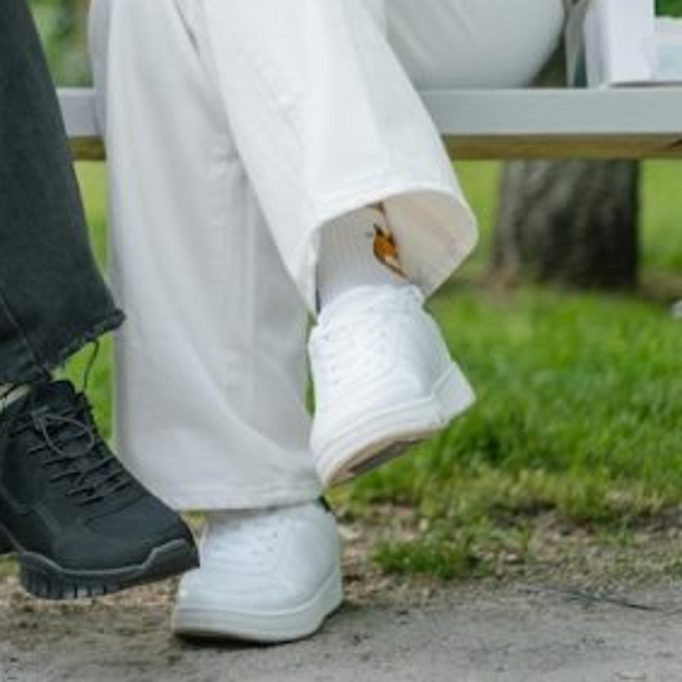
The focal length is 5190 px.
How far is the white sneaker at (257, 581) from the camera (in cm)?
579.7
